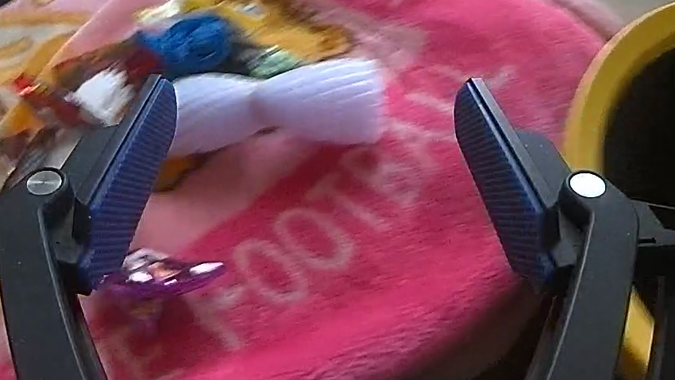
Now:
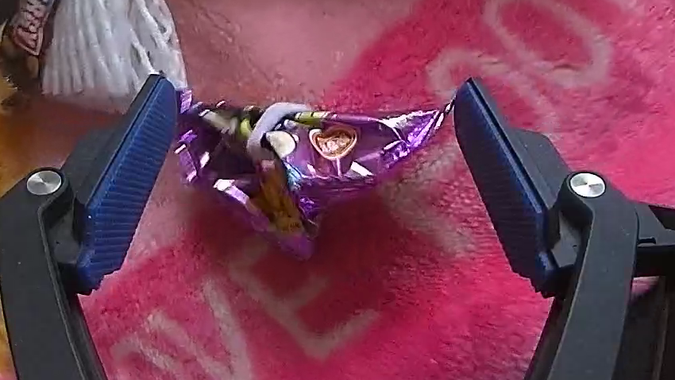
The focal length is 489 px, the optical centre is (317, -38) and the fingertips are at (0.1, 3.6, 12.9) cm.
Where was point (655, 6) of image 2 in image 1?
[398, 224]
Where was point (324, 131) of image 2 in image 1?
[164, 266]
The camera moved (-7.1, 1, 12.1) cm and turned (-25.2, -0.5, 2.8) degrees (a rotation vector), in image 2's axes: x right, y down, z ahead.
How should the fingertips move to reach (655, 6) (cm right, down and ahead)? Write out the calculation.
Match in image 1: (398, 224)
Lens distortion: too large to triangulate
Estimated depth ≈ 14.2 cm
Right of the camera ≈ 12.0 cm
Down from the camera ≈ 1.6 cm
Offset = (right, down, depth) - fingertips = (12.0, 1.6, 14.2) - (0.1, 3.6, 12.9) = (11.9, -2.0, 1.3) cm
If I closed now, would that point be between the fingertips? no
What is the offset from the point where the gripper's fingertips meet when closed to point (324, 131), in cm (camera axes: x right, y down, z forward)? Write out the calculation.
Match in image 1: (164, 266)
Lens distortion: too large to triangulate
Estimated depth ≈ 12.1 cm
Right of the camera ≈ 0.2 cm
Down from the camera ≈ 4.4 cm
Offset = (right, down, depth) - fingertips = (0.2, 4.4, 12.1) - (0.1, 3.6, 12.9) = (0.1, 0.8, -0.8) cm
If I closed now, would that point be between the fingertips? yes
